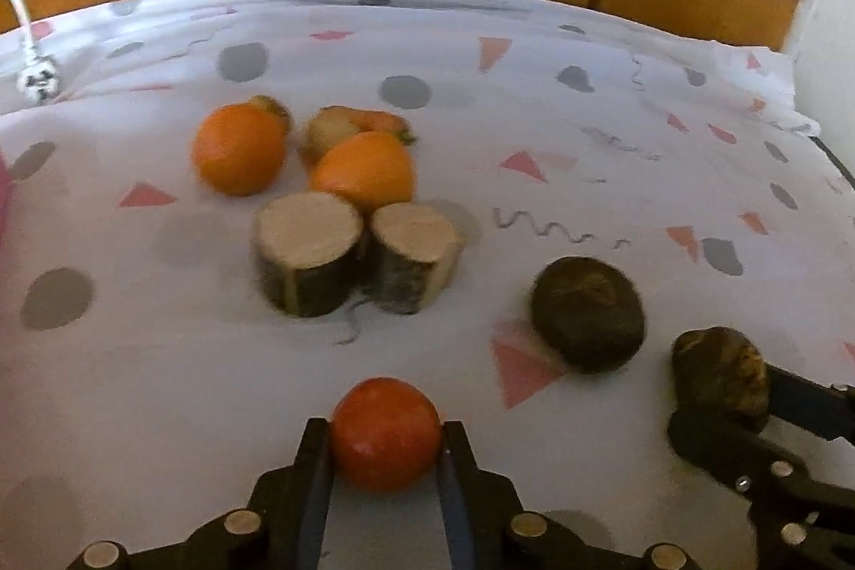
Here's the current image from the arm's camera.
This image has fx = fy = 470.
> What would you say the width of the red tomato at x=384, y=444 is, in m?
To fit around the red tomato at x=384, y=444, the fingers should spread 0.027m.
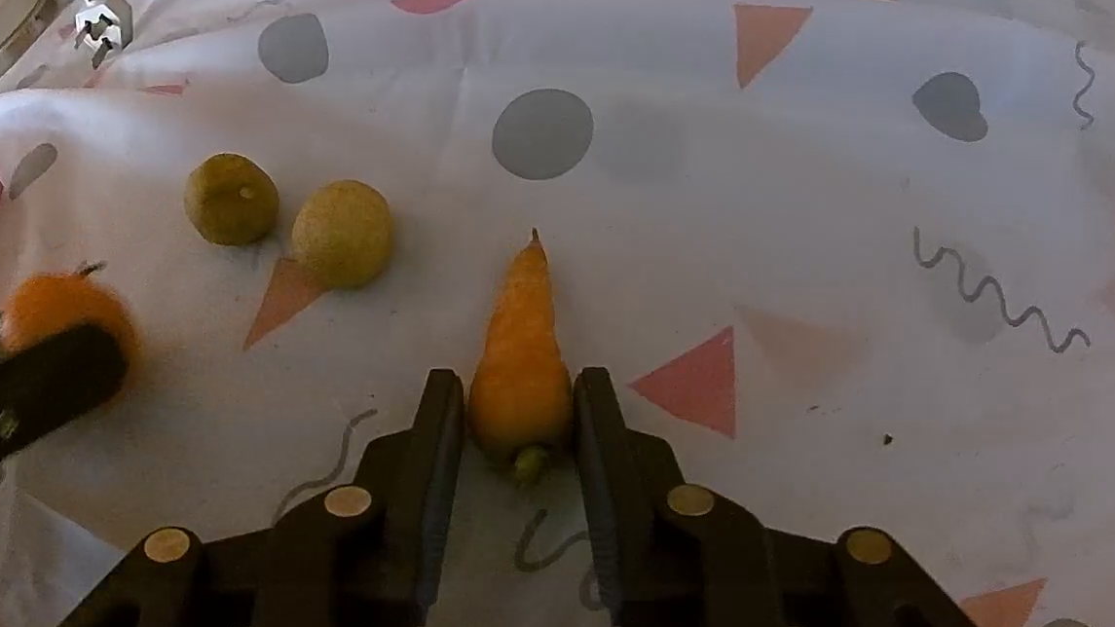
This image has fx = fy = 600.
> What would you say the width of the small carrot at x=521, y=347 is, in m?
To fit around the small carrot at x=521, y=347, the fingers should spread 0.017m.
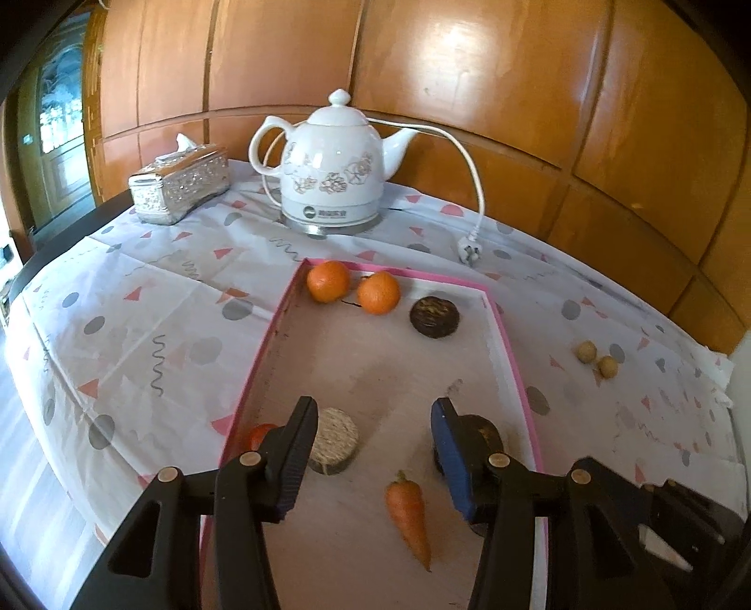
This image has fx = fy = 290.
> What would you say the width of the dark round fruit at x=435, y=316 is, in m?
To fit around the dark round fruit at x=435, y=316, the fingers should spread 0.045m.
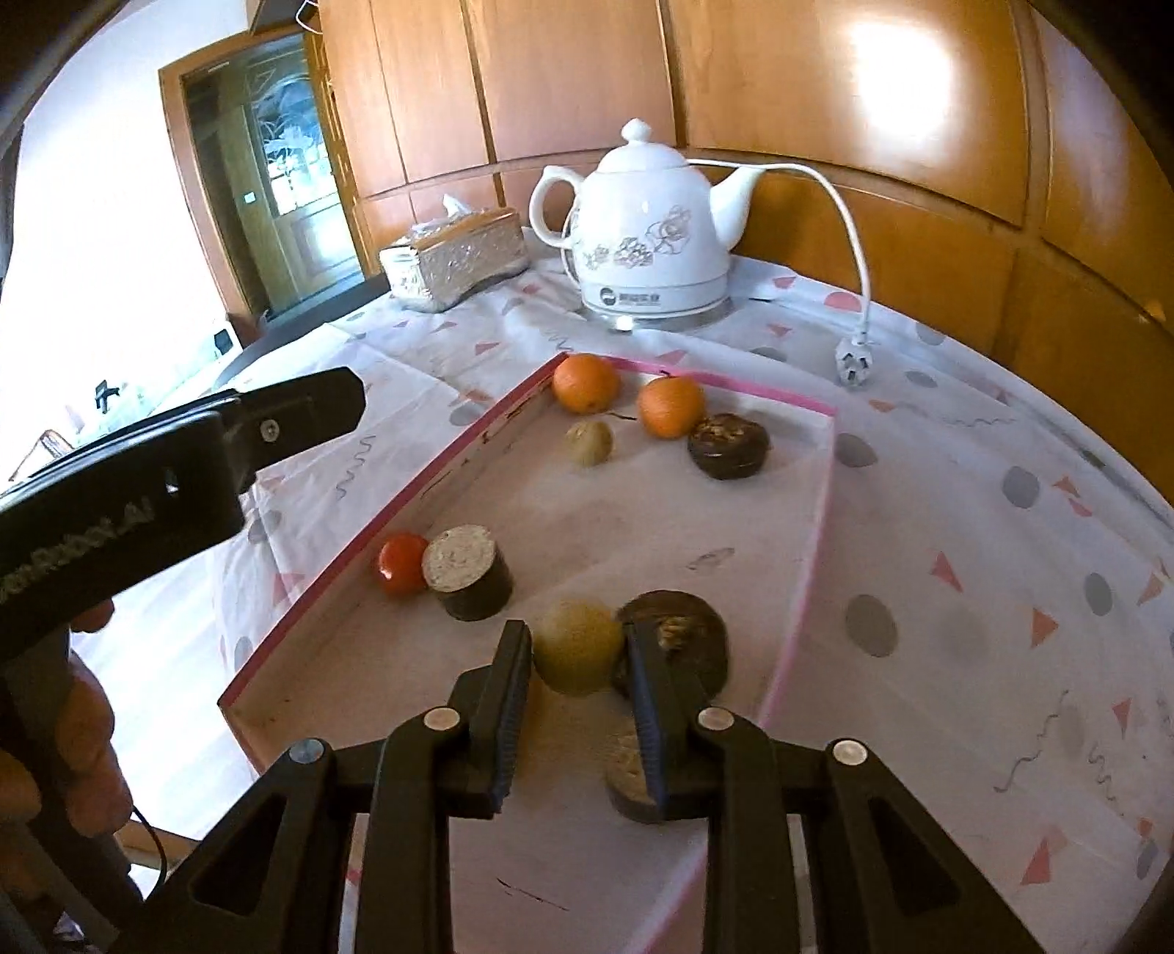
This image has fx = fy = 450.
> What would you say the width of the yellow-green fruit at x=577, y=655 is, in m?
To fit around the yellow-green fruit at x=577, y=655, the fingers should spread 0.022m.
